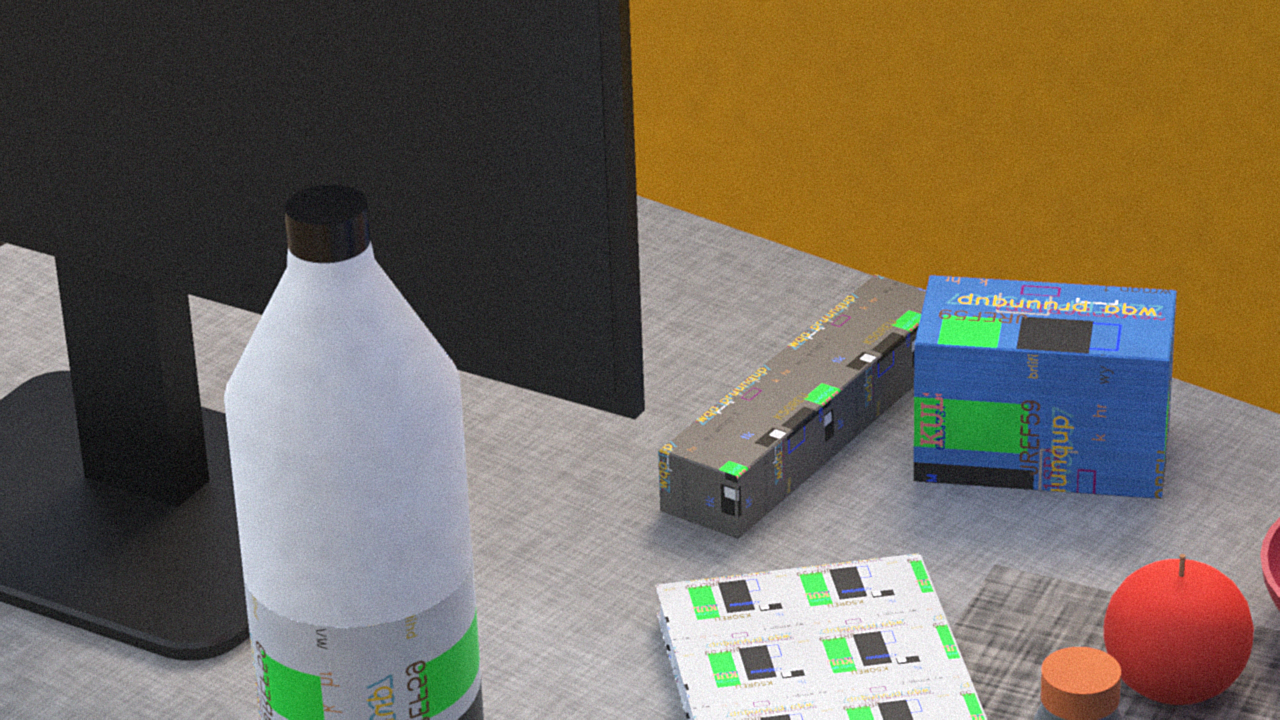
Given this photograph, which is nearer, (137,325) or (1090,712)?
(1090,712)

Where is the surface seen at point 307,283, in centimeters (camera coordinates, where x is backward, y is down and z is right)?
(-129.3, -2.8, -12.0)

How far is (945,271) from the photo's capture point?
217.5 centimetres

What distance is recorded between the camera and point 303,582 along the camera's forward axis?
1.33 m

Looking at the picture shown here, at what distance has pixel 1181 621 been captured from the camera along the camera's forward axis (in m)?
1.50

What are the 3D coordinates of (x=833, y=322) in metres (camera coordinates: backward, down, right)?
(-1.746, -0.018, 0.095)

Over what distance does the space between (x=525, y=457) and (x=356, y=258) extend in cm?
43.6

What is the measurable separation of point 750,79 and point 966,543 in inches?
24.60

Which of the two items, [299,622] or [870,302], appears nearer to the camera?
[299,622]

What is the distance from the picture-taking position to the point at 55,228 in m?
1.61

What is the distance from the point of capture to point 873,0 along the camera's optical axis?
2.12m

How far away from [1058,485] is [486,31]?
0.41m

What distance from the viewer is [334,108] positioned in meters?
1.49

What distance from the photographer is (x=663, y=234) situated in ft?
6.22

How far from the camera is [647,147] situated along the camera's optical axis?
2.29m

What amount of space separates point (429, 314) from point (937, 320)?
0.27 metres

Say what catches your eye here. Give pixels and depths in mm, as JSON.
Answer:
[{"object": "bottle", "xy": [352, 489], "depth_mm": 1304}]

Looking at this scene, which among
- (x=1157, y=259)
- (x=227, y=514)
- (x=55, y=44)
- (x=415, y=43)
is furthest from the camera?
(x=1157, y=259)
